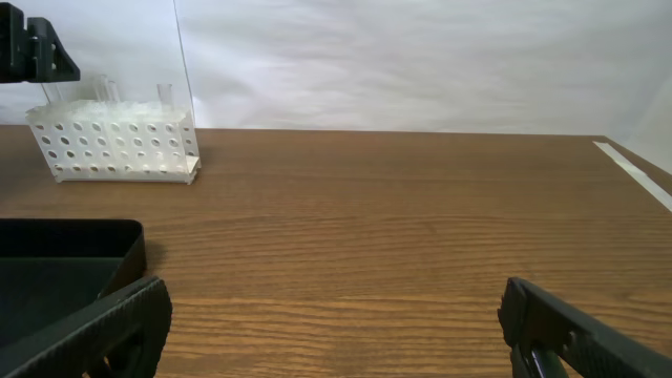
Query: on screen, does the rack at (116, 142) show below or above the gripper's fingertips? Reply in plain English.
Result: In the picture, the rack at (116, 142) is above the gripper's fingertips.
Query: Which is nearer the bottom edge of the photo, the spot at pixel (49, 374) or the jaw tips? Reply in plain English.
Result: The spot at pixel (49, 374) is nearer the bottom of the photo than the jaw tips.
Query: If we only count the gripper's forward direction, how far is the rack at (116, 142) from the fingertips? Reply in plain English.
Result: The rack at (116, 142): 32.3 cm.
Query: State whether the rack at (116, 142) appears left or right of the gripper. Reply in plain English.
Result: For the rack at (116, 142), it's left.
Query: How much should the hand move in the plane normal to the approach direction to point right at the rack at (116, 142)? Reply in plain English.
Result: Move 27.6 cm left and 7.2 cm down.
